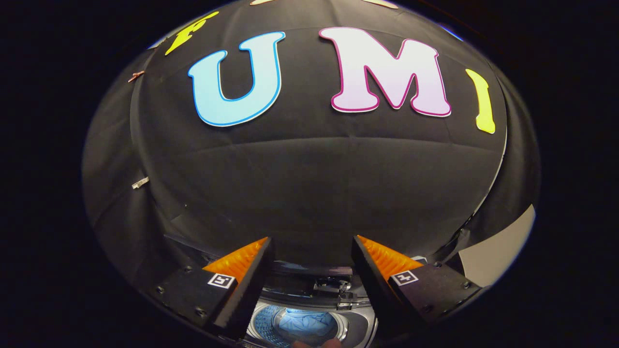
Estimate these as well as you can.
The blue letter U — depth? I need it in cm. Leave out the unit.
32.1
